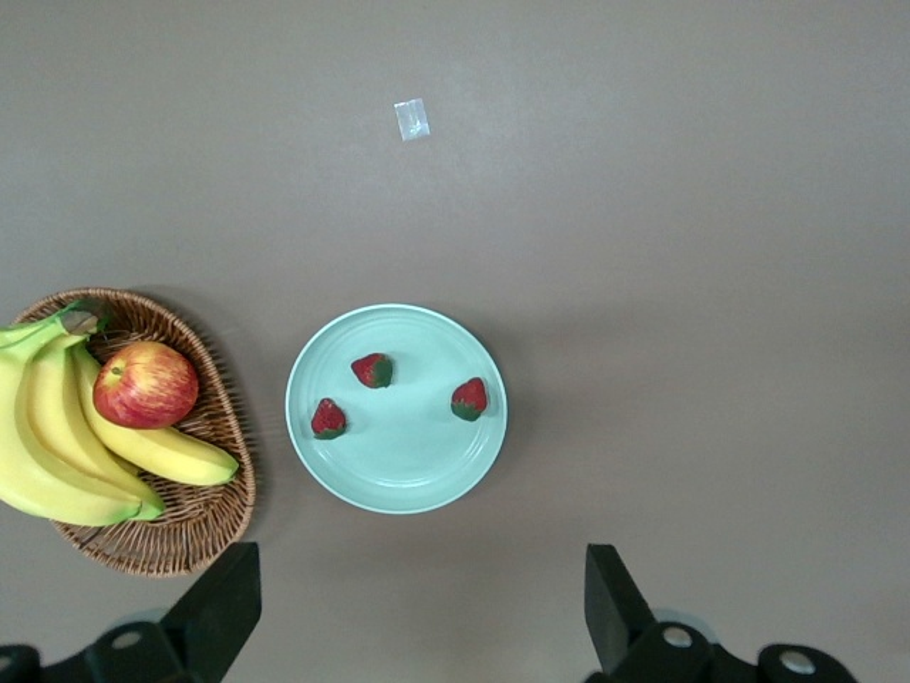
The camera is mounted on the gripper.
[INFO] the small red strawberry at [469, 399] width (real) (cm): 3.1
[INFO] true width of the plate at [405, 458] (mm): 198
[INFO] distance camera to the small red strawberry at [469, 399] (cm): 48.4
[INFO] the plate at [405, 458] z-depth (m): 0.526
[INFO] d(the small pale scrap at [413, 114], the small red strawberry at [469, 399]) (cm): 24.6
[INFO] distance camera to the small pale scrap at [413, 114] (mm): 459
